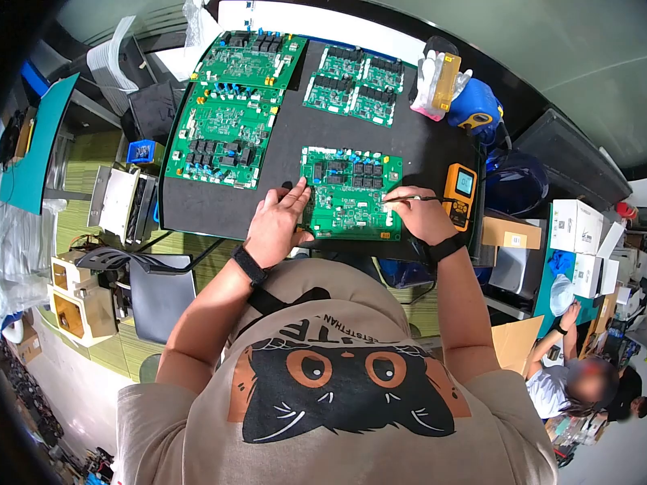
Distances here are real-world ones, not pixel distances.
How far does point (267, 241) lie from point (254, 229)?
33mm

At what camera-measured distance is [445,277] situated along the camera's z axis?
34.6 centimetres

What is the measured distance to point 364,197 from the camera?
468 millimetres

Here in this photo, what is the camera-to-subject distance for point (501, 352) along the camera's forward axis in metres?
0.56

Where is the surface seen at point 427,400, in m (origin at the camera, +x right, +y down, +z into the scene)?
(0.084, 0.137, 0.168)

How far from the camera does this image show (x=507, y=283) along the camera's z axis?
97.5 cm

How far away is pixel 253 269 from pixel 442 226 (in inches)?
11.17

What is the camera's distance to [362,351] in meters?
0.21

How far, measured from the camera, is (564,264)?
24.55 inches

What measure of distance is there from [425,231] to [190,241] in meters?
1.27

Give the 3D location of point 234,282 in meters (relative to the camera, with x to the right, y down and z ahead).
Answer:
(-0.129, 0.056, 0.337)

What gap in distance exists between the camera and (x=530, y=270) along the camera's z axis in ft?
3.03

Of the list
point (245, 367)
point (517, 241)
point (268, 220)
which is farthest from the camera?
point (517, 241)

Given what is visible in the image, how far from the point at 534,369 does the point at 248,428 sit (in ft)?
3.92

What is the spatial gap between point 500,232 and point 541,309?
0.47 metres

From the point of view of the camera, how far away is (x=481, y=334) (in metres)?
0.32

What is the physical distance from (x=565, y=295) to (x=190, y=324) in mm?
1177

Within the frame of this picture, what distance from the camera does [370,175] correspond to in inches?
17.90

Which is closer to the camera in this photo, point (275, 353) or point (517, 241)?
point (275, 353)

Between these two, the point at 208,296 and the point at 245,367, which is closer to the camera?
the point at 245,367

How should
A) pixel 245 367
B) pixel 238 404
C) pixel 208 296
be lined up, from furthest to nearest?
pixel 208 296 → pixel 245 367 → pixel 238 404

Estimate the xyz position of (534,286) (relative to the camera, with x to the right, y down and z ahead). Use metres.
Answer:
(1.106, 0.237, 0.950)

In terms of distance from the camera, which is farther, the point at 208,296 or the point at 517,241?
the point at 517,241
